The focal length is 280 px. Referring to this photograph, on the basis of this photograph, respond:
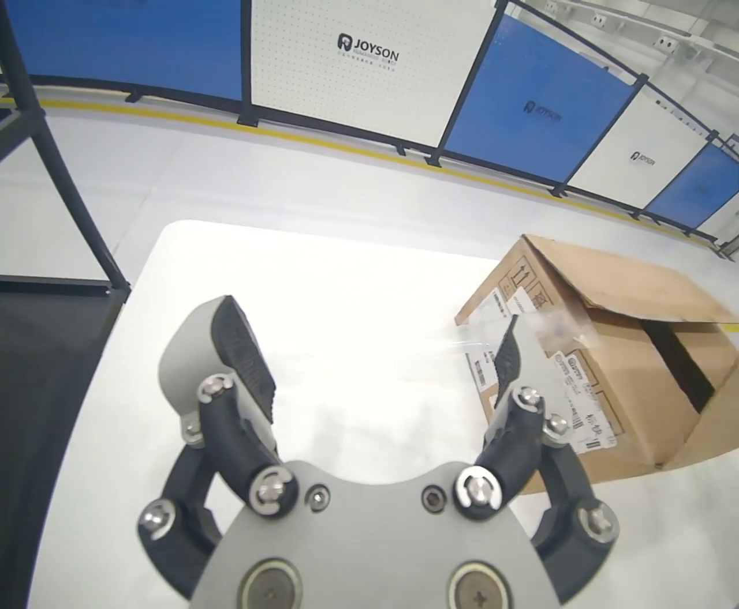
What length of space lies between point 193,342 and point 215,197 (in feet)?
5.33

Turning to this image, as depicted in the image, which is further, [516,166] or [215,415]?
[516,166]

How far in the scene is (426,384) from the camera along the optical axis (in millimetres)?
355

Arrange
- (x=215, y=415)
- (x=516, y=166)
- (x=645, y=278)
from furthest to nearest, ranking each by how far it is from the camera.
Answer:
1. (x=516, y=166)
2. (x=645, y=278)
3. (x=215, y=415)

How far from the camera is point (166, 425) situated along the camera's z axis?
24.5 centimetres

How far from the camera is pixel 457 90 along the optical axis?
6.590 ft

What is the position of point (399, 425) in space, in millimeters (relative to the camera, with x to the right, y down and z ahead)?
(27, 138, 314)

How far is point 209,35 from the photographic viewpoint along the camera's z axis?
1521 millimetres

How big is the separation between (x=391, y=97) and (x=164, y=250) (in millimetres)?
2230

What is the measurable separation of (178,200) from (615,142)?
3.69 metres

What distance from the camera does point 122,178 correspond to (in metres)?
1.27

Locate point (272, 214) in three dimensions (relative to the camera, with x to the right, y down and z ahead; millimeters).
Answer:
(-547, -478, 1444)

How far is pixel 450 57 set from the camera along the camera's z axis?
1.83 metres

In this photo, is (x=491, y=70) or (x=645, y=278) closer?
(x=645, y=278)

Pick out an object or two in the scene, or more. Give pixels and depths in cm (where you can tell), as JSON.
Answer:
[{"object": "box", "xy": [623, 368], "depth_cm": 22.5}, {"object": "clear strip", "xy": [456, 344]}]

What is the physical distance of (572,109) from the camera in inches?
87.36

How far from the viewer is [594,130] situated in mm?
2389

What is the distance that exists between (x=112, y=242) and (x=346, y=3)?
184.6cm
